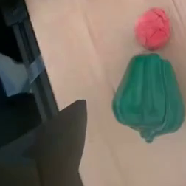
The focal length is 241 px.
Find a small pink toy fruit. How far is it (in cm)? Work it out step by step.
Position in the image: (152, 29)
Edge pixels: (152, 8), (152, 49)
Apparent size = 49 − 8 = 41 px
Actual size ≈ 3.0 cm
Depth = focal length × actual size ÷ apparent size = 241 × 3.0 ÷ 41 = 17.6 cm
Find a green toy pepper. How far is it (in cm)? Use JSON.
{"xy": [149, 100], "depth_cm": 15.1}
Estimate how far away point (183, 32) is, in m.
0.181
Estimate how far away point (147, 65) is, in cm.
16.1
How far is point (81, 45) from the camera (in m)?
0.207
